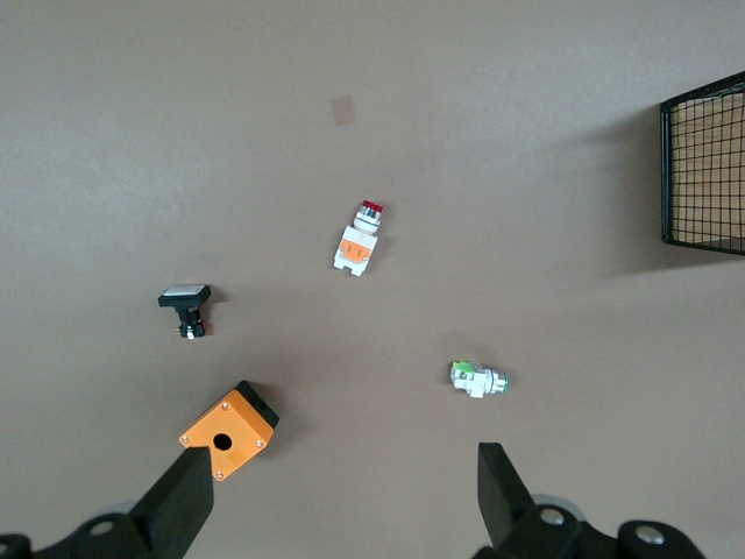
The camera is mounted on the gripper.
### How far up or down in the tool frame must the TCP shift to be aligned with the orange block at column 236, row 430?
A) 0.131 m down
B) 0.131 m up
A

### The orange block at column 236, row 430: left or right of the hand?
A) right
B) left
B

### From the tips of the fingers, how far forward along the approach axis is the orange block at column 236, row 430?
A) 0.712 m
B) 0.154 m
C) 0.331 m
C

